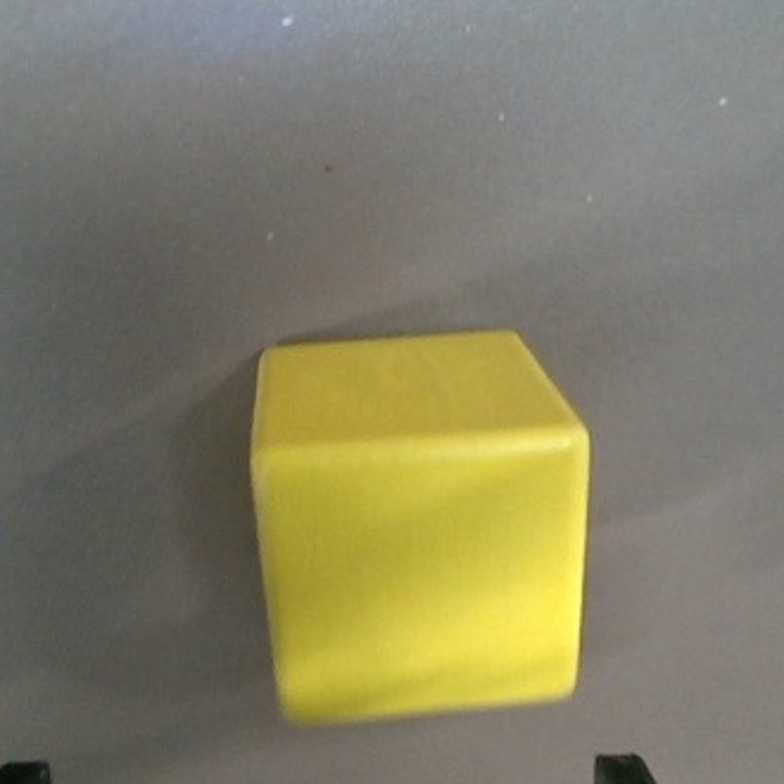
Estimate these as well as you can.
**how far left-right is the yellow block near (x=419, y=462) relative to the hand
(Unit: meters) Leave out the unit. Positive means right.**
0.016

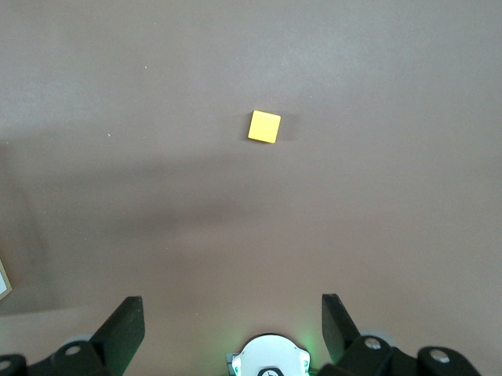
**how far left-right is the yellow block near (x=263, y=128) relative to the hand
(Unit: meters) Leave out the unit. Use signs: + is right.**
0.035

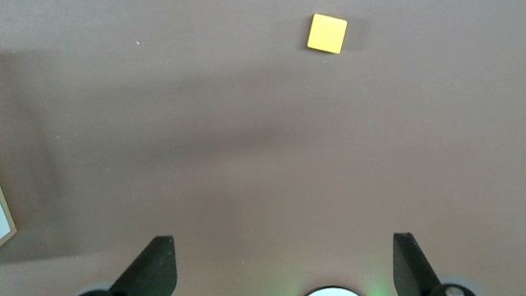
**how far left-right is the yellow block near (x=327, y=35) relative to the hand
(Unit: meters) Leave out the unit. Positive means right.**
0.042

